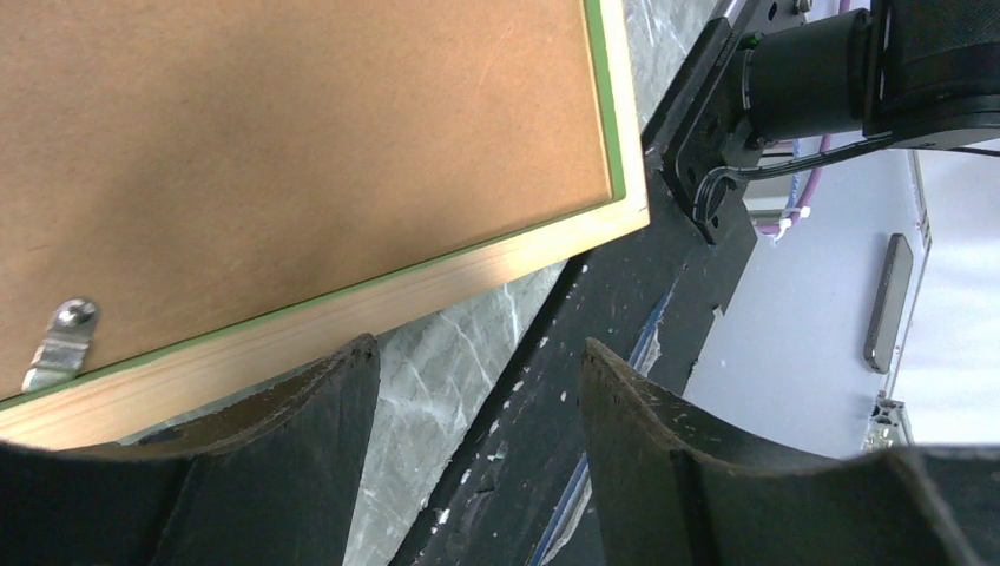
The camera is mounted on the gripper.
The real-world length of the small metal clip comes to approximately 0.8 inches.
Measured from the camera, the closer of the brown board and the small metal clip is the small metal clip.
